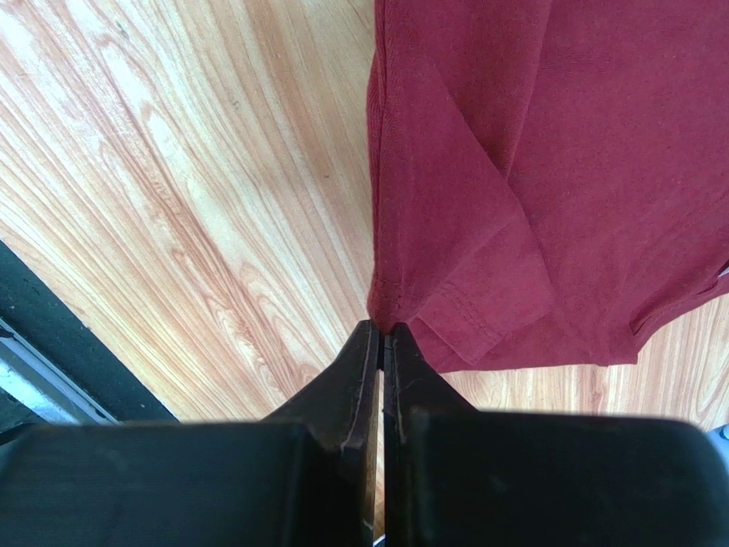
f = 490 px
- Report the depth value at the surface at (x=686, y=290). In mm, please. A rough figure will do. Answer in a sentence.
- That's 310 mm.
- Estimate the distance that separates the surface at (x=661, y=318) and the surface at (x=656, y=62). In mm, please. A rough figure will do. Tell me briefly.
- 181 mm
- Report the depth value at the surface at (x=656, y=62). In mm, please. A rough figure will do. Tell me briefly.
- Close to 212 mm.
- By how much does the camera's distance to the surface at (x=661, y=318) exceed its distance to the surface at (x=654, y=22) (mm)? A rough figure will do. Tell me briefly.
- by 122 mm
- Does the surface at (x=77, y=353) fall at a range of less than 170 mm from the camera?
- No
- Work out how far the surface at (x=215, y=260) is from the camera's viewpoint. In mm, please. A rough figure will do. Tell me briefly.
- 219 mm, roughly.
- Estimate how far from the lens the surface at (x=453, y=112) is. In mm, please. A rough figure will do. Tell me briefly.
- Looks like 199 mm.
